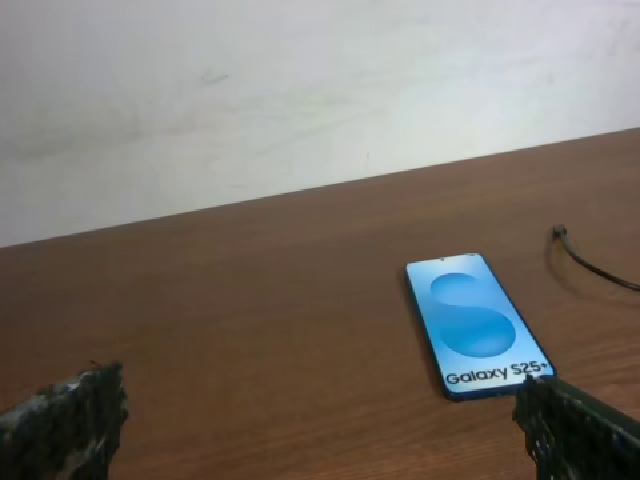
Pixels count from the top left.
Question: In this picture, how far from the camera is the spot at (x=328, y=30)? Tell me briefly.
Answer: The spot at (x=328, y=30) appears at a camera distance of 533 millimetres.

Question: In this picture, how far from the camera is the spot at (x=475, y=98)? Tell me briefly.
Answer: The spot at (x=475, y=98) appears at a camera distance of 594 millimetres.

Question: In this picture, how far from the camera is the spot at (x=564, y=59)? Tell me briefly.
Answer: The spot at (x=564, y=59) appears at a camera distance of 582 millimetres.

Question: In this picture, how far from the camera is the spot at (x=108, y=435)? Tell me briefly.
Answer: The spot at (x=108, y=435) appears at a camera distance of 91 millimetres.

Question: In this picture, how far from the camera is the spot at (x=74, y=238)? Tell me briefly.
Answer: The spot at (x=74, y=238) appears at a camera distance of 610 millimetres.

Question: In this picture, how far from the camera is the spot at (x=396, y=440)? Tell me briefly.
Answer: The spot at (x=396, y=440) appears at a camera distance of 268 millimetres.

